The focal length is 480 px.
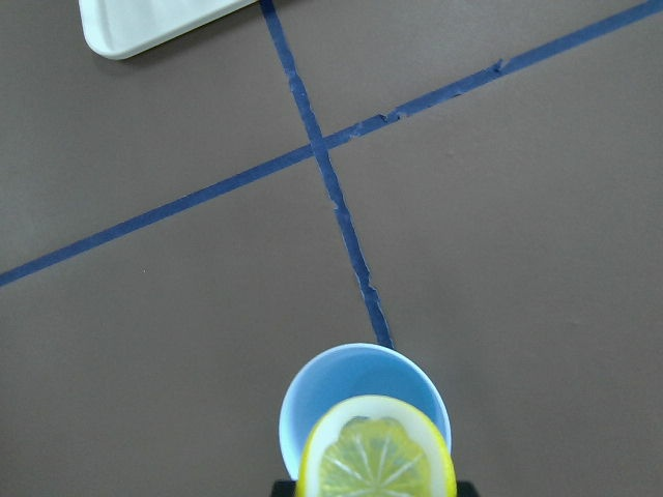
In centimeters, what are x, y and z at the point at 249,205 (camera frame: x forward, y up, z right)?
(33.9, 2.9, -5.9)

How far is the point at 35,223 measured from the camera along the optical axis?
38.0 centimetres

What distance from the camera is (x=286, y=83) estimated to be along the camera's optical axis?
1.146ft

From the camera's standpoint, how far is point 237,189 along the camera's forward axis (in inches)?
13.51

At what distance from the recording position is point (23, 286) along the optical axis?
371 mm

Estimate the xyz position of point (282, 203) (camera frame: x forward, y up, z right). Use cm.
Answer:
(33.3, 3.0, -3.5)

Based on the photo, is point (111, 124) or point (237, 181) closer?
point (237, 181)

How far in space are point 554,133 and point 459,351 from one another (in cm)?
14.8

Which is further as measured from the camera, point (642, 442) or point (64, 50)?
point (64, 50)

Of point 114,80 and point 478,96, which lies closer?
point 478,96

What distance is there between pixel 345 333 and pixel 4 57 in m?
0.39

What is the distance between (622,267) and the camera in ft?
0.91

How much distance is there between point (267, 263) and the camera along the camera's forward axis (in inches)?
12.91

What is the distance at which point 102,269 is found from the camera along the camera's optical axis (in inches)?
14.08

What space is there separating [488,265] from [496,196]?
0.145 feet

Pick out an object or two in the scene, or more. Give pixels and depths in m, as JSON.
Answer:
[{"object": "lemon", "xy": [376, 458], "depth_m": 0.137}]

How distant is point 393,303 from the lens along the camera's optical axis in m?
0.30

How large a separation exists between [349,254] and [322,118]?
10.0 centimetres
